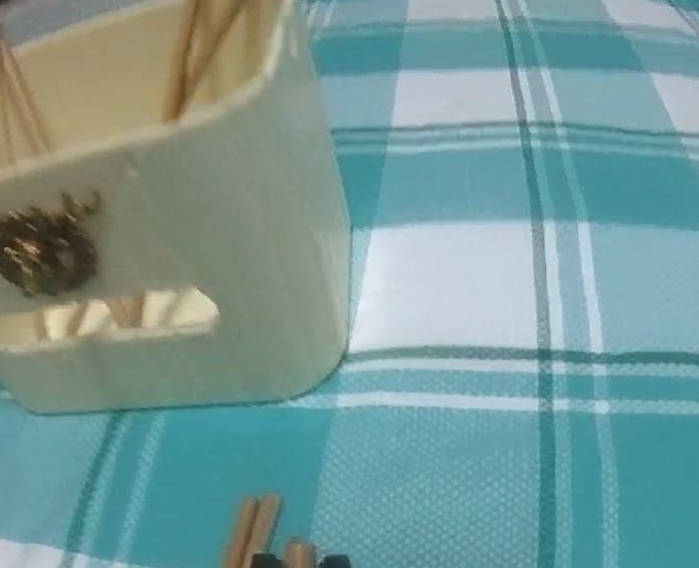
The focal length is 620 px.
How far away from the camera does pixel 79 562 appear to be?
0.195 meters

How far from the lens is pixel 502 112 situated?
36.4 cm

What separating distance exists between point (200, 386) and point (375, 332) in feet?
0.246

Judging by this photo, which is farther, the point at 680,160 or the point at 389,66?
the point at 389,66

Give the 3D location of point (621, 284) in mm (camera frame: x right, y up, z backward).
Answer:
(120, 4, -253)

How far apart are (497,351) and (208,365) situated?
111mm

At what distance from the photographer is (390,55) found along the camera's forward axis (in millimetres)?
446

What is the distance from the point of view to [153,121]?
0.276 metres

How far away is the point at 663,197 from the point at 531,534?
0.649ft

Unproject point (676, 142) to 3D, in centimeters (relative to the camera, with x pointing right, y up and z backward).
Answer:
(19.5, 9.3, -32.5)

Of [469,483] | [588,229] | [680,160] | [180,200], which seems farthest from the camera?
[680,160]

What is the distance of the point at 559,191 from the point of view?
0.991ft

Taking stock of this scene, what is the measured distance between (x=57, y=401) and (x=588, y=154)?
299mm

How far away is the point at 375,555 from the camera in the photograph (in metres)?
0.185

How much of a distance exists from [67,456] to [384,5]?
471 millimetres

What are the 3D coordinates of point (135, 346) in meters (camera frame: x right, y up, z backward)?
(-0.077, -0.021, -0.210)

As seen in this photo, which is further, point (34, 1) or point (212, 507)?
point (34, 1)

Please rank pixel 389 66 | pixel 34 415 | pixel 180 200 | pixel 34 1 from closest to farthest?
pixel 180 200, pixel 34 415, pixel 389 66, pixel 34 1

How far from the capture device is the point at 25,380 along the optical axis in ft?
0.749

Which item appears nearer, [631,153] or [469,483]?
[469,483]

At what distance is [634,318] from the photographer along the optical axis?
0.783 feet

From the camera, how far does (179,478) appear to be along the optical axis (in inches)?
8.53

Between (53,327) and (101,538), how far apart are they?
0.276 feet
